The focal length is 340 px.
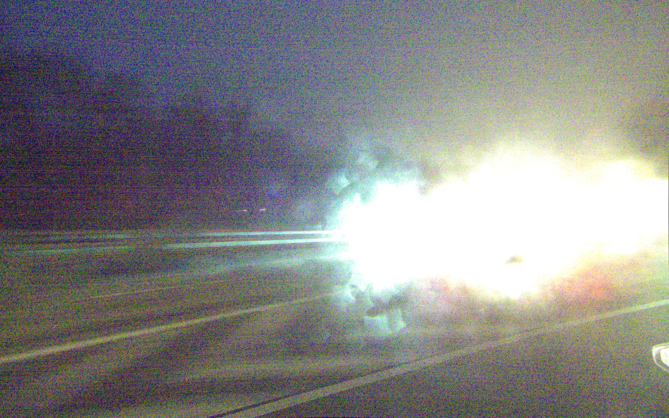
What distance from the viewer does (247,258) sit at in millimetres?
15685

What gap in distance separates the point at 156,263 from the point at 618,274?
1437cm

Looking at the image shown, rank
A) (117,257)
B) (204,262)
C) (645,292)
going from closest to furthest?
(645,292) < (117,257) < (204,262)

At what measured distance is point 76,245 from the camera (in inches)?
443

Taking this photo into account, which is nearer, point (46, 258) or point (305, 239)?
point (46, 258)

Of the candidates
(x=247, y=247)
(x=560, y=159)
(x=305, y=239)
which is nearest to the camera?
(x=560, y=159)

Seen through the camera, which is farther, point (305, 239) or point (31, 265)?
point (305, 239)

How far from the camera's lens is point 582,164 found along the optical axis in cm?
1121

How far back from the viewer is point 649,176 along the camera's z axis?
1015 inches

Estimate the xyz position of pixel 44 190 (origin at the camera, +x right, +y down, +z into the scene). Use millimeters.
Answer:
(-25452, -1735, 29786)

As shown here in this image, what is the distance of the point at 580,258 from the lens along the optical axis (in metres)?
11.8

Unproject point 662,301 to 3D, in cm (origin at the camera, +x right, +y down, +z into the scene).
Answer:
(565, 151, 596)

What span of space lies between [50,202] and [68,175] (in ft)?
41.6

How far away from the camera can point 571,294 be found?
6431 mm

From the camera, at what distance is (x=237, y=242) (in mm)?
15309

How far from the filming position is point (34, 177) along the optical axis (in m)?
33.8

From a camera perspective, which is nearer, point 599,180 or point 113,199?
point 599,180

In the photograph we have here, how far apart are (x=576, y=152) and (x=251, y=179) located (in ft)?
171

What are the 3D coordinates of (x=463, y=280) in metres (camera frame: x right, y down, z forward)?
(3.03, 1.58, 8.19)

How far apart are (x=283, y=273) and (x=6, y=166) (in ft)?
112

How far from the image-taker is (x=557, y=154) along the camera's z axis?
10.3 metres

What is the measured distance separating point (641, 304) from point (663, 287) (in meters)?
1.99

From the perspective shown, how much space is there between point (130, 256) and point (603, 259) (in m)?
16.7
